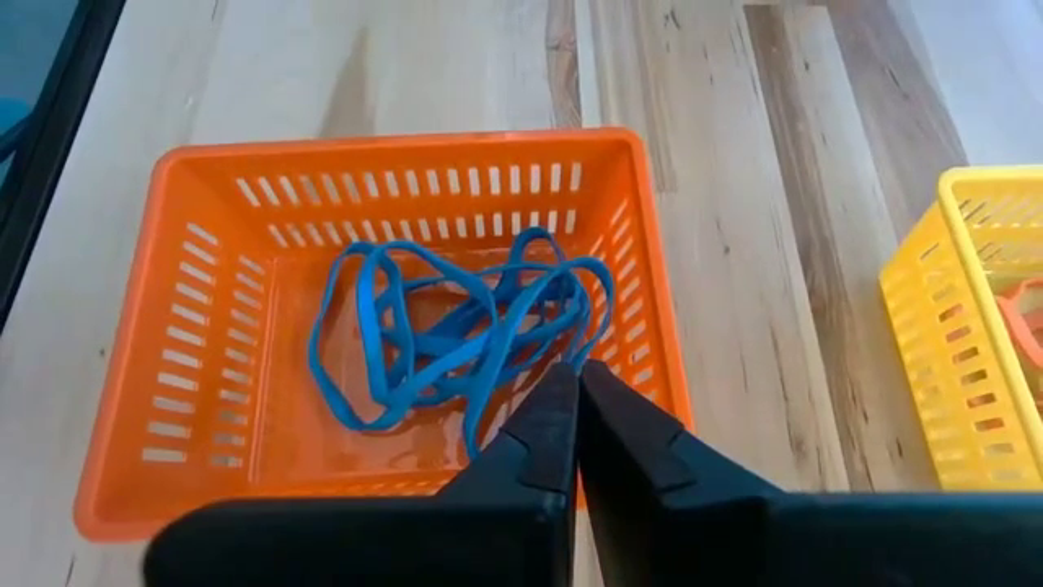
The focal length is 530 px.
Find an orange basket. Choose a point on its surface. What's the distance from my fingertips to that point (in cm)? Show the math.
Where the fingertips would meet: pixel (581, 382), depth ≈ 10.9 cm
Orange basket: pixel (198, 294), depth ≈ 16.8 cm
Ahead = object depth - fingertip depth = 16.8 - 10.9 = 5.9 cm
Right of the fingertips ≈ -11.7 cm
Down from the fingertips ≈ -1.8 cm
Straight-line distance = sqrt(ahead^2 + right^2 + down^2) = sqrt(5.9^2 + (-11.7)^2 + (-1.8)^2) = 13.2 cm
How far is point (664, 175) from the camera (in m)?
0.23
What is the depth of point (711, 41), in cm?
26.0
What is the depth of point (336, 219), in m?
0.19
